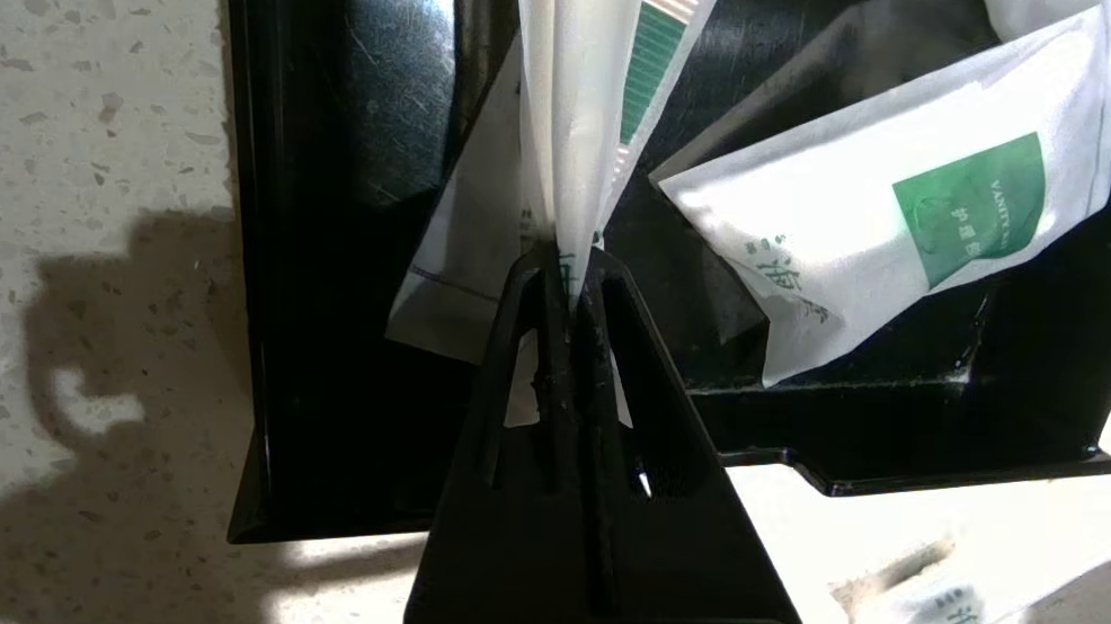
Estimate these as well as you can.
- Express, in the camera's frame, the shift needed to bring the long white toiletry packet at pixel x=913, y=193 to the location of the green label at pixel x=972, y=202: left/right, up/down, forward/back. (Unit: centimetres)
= 1.1 right / 0.2 down / 0.2 back
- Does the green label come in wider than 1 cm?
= Yep.
